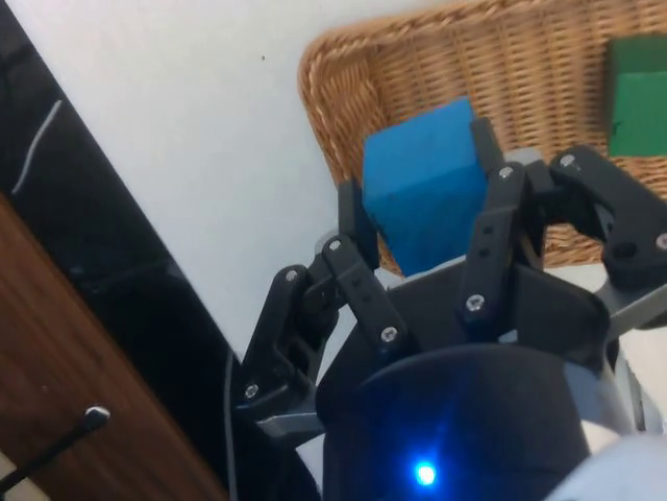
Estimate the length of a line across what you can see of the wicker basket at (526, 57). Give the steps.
True span ~ 18.0 cm
Opposite edges: (304, 103), (602, 68)
Span in the image = sqrt((602 - 304)**2 + (103 - 68)**2) = 300 px
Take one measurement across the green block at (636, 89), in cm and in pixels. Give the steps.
True span ~ 6.8 cm
Opposite edges: (636, 37), (636, 156)
Span in the image = 156 - 37 = 119 px
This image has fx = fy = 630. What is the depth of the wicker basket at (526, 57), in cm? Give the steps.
Depth = focal length * true span / span in the image = 630 * 18.0 / 300 = 37.8 cm
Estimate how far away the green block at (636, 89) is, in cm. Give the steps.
Depth = focal length * true span / span in the image = 630 * 6.8 / 119 = 36.0 cm
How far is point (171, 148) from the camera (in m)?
0.520
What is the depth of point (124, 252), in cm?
99.6
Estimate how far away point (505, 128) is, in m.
0.419
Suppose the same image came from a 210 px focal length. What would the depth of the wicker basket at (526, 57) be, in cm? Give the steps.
Depth = focal length * true span / span in the image = 210 * 18.0 / 300 = 12.6 cm
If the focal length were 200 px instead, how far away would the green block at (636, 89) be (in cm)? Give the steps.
Depth = focal length * true span / span in the image = 200 * 6.8 / 119 = 11.4 cm
